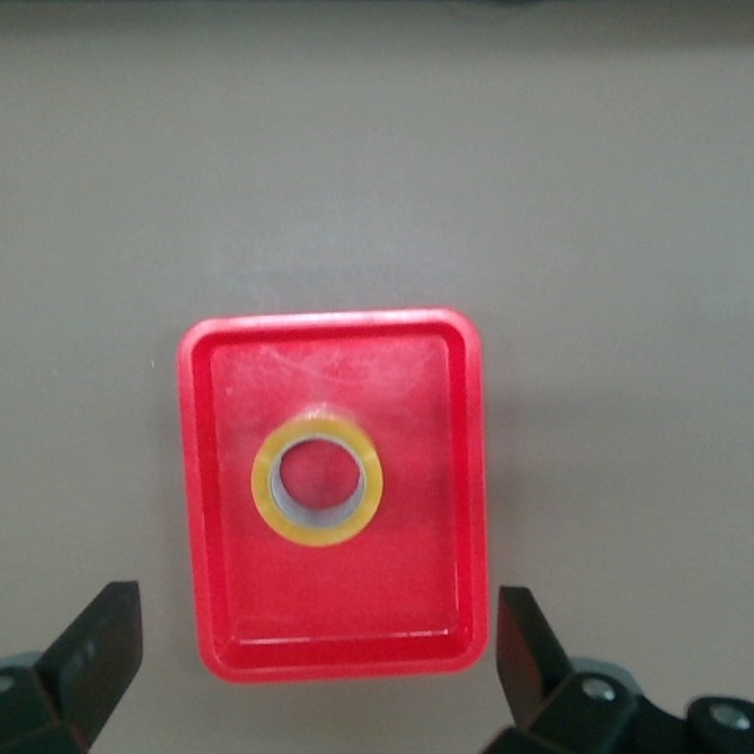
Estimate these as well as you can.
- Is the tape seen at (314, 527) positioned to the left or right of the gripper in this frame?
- Left.
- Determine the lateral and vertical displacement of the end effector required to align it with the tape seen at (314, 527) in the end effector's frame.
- Left: 2.9 centimeters, down: 10.9 centimeters.
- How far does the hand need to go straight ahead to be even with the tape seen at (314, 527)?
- 35.1 centimeters.
